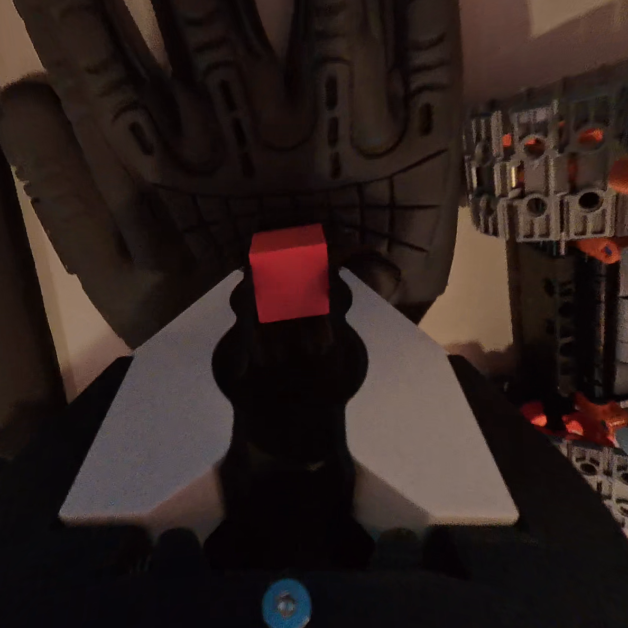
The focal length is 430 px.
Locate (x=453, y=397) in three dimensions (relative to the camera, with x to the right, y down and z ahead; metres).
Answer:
(0.027, 0.016, 0.085)

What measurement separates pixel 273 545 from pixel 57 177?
0.474 ft

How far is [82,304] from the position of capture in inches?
6.67

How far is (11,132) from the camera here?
127 millimetres

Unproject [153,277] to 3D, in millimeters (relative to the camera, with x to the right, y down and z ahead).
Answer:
(-54, -12, 137)

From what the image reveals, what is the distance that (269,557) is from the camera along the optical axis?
0.487ft

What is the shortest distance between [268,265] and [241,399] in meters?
0.068

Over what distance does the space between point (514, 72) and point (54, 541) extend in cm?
17.9

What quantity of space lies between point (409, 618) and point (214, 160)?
0.388ft

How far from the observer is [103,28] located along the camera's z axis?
0.113 metres

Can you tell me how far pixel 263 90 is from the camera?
0.120 meters

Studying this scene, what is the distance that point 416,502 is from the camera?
0.066 meters

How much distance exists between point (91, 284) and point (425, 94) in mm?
126

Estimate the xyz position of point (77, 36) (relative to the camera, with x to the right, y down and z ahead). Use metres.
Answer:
(-0.063, -0.074, 0.110)

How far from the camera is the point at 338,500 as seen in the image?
163 millimetres

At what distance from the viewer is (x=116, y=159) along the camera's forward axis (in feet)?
0.396

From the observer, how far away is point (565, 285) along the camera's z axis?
14.7cm
